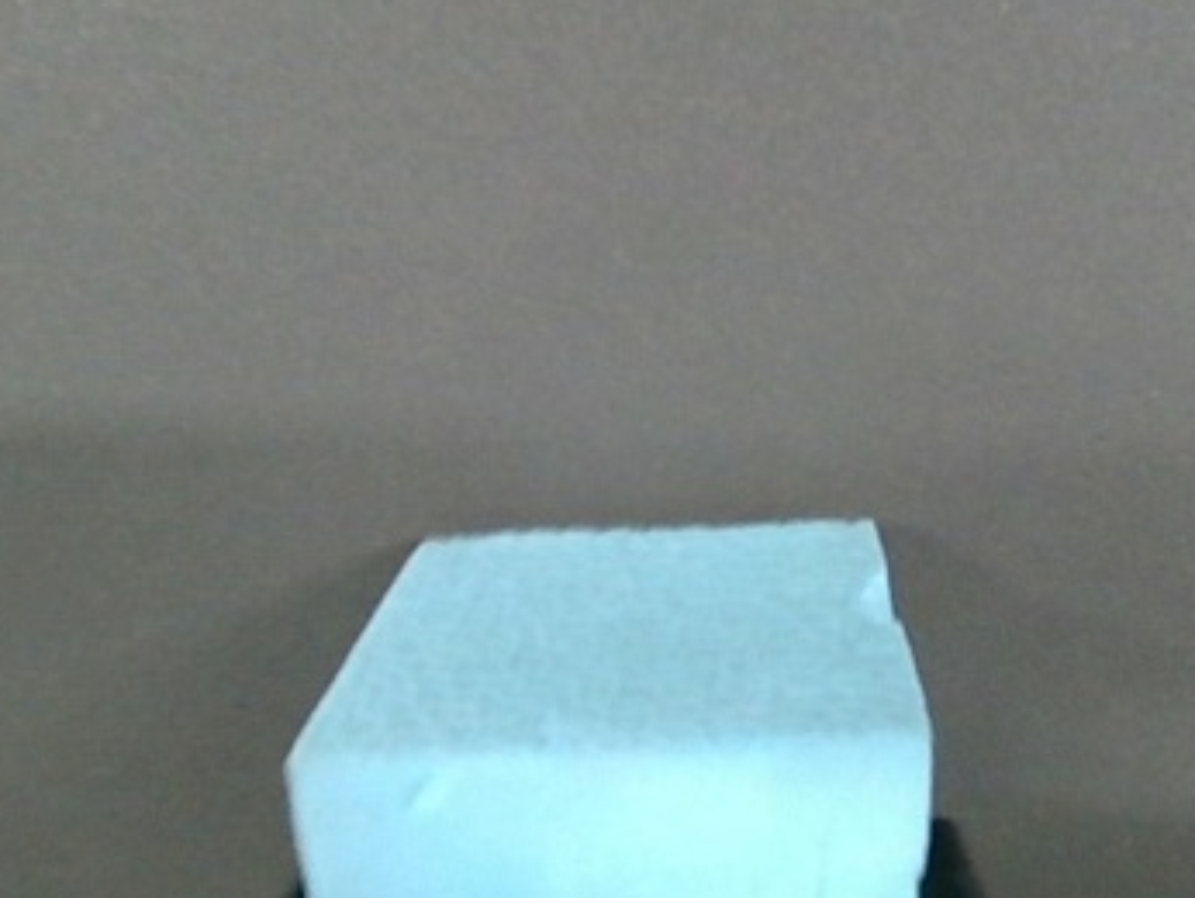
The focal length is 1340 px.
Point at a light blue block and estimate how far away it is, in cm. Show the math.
Pixel: (609, 768)
Opposite edges: (305, 885), (916, 885)
Span in pixels = 916 - 305 = 611 px
Real span ~ 5.9 cm
Depth = focal length * real span / span in pixels = 1340 * 5.9 / 611 = 12.9 cm
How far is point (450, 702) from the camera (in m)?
0.136
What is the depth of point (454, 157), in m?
0.173
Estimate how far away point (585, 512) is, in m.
0.180
